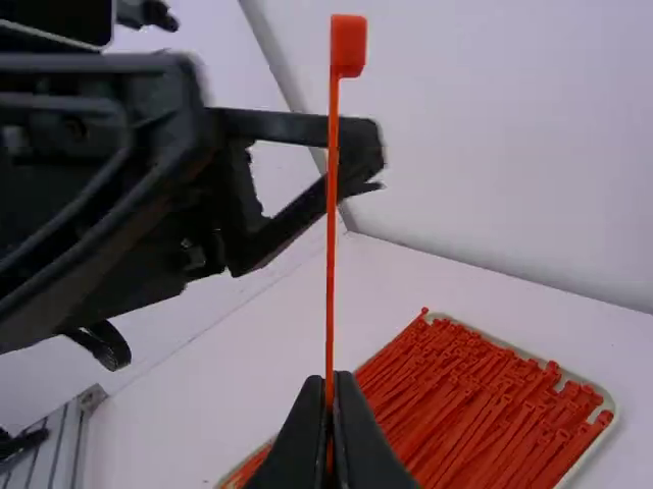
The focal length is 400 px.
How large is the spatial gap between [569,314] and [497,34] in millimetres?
333

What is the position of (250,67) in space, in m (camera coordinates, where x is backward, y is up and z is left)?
(-0.798, 0.364, 0.155)

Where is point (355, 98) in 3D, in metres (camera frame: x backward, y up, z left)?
(-0.699, 0.264, -0.048)

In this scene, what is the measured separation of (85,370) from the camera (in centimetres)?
74.7

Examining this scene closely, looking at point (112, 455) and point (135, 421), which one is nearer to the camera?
point (112, 455)

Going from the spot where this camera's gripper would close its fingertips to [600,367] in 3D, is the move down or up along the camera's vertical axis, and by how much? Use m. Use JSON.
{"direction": "down", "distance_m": 0.085}

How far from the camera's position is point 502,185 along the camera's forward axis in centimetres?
53.6

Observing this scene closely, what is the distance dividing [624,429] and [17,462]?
0.832m

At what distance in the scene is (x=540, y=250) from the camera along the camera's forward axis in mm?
540

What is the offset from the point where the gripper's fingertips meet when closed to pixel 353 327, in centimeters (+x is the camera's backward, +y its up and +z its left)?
(-54.0, -8.9, -4.0)

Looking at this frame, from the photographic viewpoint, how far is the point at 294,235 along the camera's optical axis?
14.2 centimetres

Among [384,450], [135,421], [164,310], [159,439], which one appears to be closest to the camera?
[384,450]

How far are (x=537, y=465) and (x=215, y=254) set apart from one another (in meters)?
0.336

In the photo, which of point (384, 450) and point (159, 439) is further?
point (159, 439)

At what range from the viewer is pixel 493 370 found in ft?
1.447

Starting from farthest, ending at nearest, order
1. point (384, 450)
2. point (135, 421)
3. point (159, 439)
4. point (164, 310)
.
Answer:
point (164, 310), point (135, 421), point (159, 439), point (384, 450)

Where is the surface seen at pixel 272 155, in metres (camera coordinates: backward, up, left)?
(-0.850, 0.199, 0.117)

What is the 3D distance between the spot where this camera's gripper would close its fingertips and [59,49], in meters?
0.137

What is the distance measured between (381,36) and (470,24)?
15.6cm

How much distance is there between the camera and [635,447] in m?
0.329

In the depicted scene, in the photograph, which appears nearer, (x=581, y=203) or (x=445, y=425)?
(x=445, y=425)

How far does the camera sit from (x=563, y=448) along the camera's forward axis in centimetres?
33.9

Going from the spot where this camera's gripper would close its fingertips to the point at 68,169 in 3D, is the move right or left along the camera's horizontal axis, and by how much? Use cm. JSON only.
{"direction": "left", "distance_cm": 6.6}

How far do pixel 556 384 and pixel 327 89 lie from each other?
606 mm

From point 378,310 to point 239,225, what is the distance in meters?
0.519

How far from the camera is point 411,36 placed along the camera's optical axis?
0.527 metres

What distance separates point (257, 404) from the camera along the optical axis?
571 millimetres
